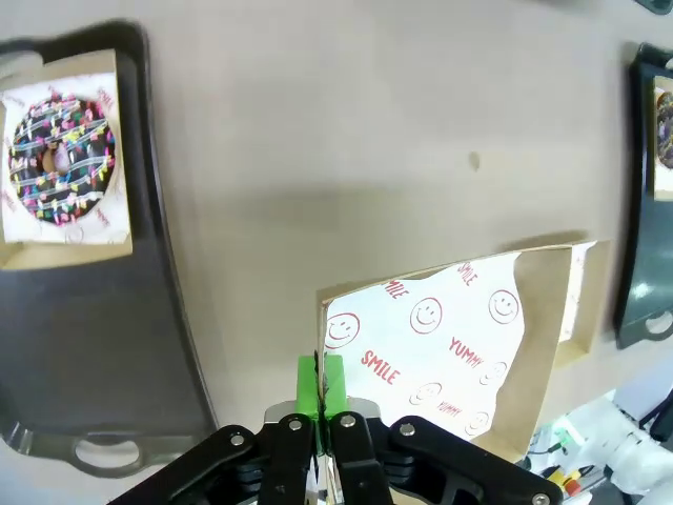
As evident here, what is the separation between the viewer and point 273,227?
0.991ft

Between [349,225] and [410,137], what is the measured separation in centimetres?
9.0

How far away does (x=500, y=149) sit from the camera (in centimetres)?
31.8

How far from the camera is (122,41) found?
22.0cm

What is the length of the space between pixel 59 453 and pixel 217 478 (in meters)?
0.394

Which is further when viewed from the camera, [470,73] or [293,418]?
[470,73]

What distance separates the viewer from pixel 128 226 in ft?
0.864

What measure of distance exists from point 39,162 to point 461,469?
29.4 cm

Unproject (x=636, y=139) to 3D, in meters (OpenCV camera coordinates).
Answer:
(0.363, -0.143, 0.330)

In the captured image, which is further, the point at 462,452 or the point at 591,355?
the point at 591,355

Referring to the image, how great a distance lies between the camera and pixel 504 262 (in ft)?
0.606

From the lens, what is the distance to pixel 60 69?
7.95 inches

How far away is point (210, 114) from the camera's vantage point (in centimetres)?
26.6

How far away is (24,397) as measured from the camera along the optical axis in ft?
0.973

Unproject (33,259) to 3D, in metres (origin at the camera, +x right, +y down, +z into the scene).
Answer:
(-0.237, -0.001, 0.240)

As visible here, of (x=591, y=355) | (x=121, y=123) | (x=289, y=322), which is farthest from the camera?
(x=591, y=355)

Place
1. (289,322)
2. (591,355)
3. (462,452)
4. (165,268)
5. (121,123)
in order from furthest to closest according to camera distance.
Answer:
(591,355), (289,322), (165,268), (121,123), (462,452)

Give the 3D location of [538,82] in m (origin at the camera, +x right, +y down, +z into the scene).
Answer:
(0.204, -0.173, 0.306)

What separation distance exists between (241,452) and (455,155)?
0.297 meters

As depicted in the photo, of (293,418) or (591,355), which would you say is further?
(591,355)

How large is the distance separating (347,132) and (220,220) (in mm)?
122

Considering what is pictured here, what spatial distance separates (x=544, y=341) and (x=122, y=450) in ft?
1.330

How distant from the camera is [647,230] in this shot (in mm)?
352
